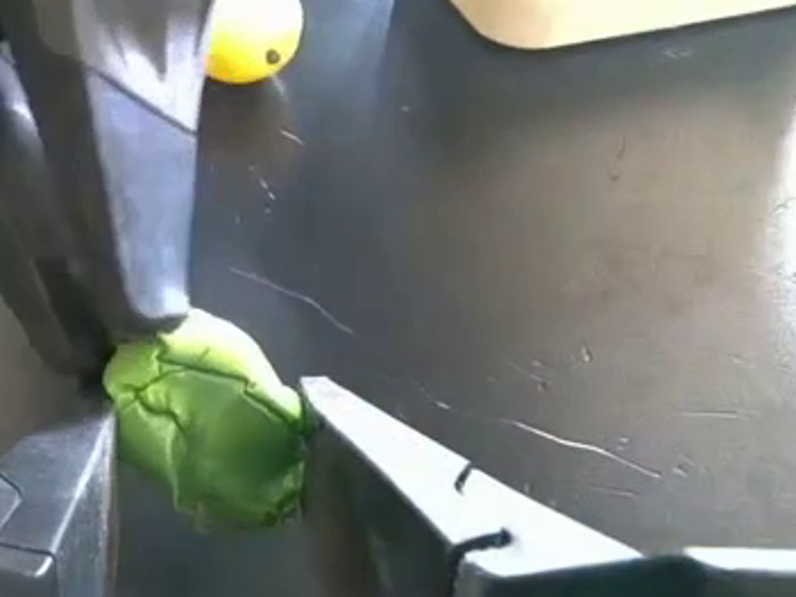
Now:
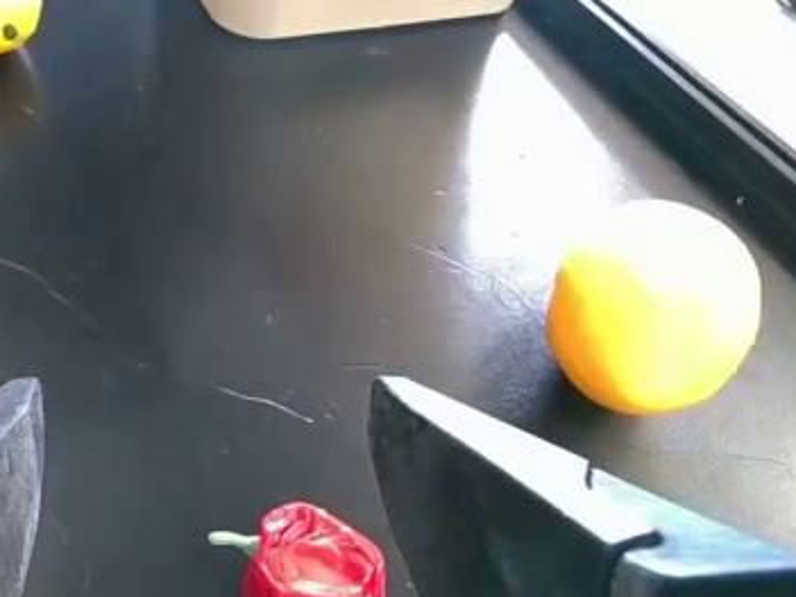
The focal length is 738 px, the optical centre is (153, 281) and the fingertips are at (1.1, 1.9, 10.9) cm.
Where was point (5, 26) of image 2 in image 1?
[268, 51]
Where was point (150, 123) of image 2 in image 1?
[417, 145]
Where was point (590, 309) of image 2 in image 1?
out of view
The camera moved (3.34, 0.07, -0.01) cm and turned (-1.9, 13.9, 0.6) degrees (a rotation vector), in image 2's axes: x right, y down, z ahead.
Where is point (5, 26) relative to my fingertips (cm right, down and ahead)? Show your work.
In image 1: (268, 51)
Lens distortion: small
Without the rotation = (268, 51) rotated by (1.9, -13.9, -0.6) degrees = (86, 25)
Parallax in x = 86 − 5 = 81 px
Pixels from centre = 86 − 153 = -67 px
Depth = (focal length × move right − pixels from centre × move ahead) / parallax = (738 × 3.34 − (-67) × (-0.01)) / 81 = (2464.92 − 0.67) / 81 = 2464.25 / 81 = 30.4 cm
Right of the camera = (x − centre x) × depth / focal length = (5 − 153) × 30.4 / 738 = -6.1 cm
Down from the camera = (y − centre y) × depth / focal length = (26 − 281) × 30.4 / 738 = -10.5 cm
From the fingertips = (right, down, depth) − fingertips = (-6.1, -10.5, 30.4) − (1.1, 1.9, 10.9) = (-7.2, -12.4, 19.5) cm
Would closing now pinch that exact spot? no
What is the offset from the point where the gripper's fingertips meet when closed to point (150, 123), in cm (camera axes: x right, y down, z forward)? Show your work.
In image 1: (417, 145)
Lens distortion: small
Without the rotation = (417, 145) rotated by (1.9, -13.9, -0.6) degrees = (227, 126)
Parallax in x = 227 − 150 = 77 px
Pixels from centre = 227 − 153 = 74 px
Depth = (focal length × move right − pixels from centre × move ahead) / parallax = (738 × 3.34 − 74 × (-0.01)) / 77 = (2464.92 − (-0.74)) / 77 = 2465.66 / 77 = 32.0 cm
Right of the camera = (x − centre x) × depth / focal length = (150 − 153) × 32.0 / 738 = -0.1 cm
Down from the camera = (y − centre y) × depth / focal length = (123 − 281) × 32.0 / 738 = -6.9 cm
From the fingertips = (right, down, depth) − fingertips = (-0.1, -6.9, 32.0) − (1.1, 1.9, 10.9) = (-1.2, -8.8, 21.1) cm
Would closing now pinch that exact spot? no
